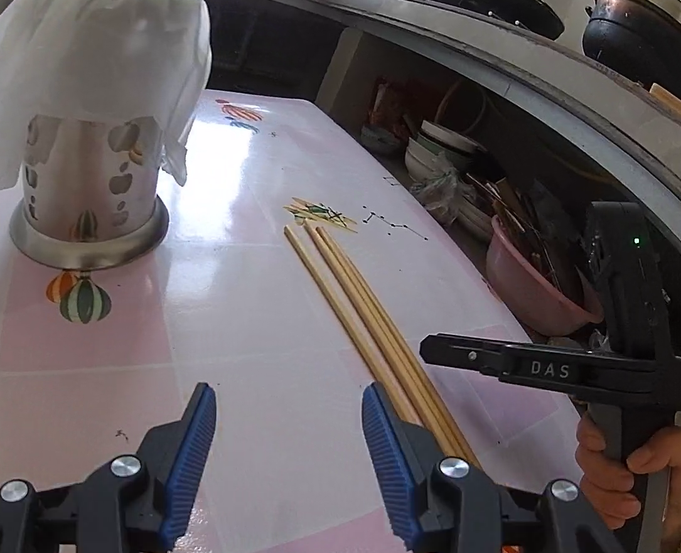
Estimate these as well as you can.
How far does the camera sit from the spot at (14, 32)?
10.1 centimeters
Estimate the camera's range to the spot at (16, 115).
11.1 centimeters
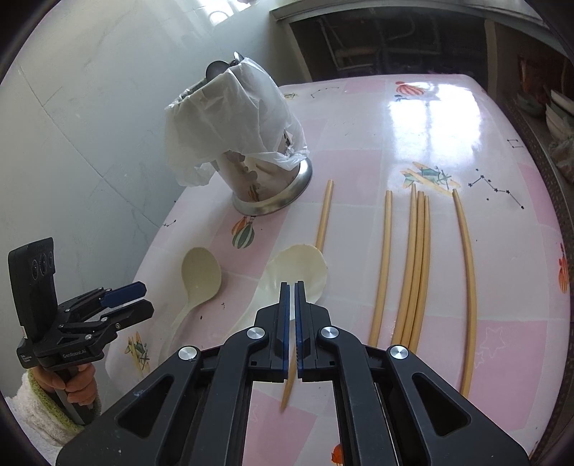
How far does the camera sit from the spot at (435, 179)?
20.3 centimeters
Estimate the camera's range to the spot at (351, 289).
18.0 centimeters
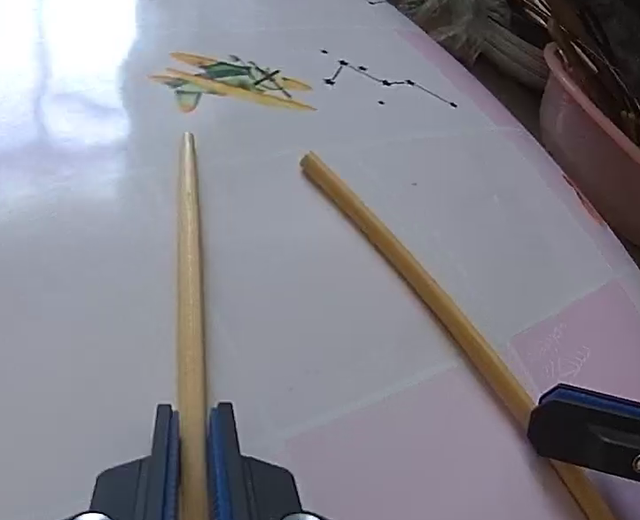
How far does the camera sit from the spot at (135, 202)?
16.6 centimeters
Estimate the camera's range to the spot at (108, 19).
23.6 centimeters
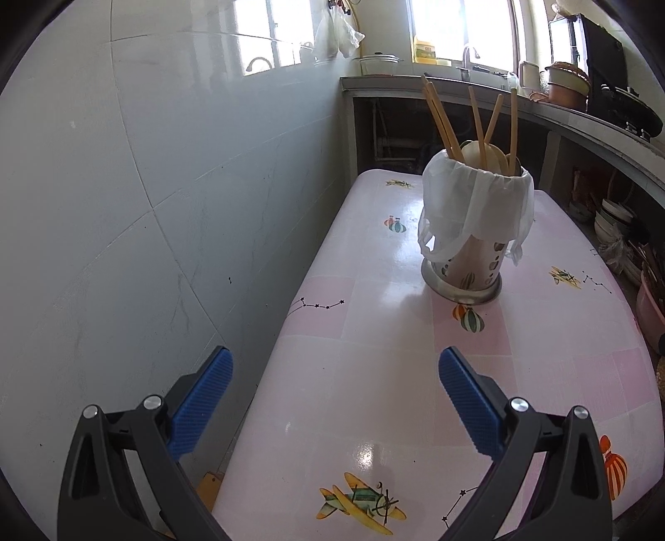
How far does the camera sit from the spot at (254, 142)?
52.0 centimeters
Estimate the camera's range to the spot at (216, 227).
46.7 centimeters
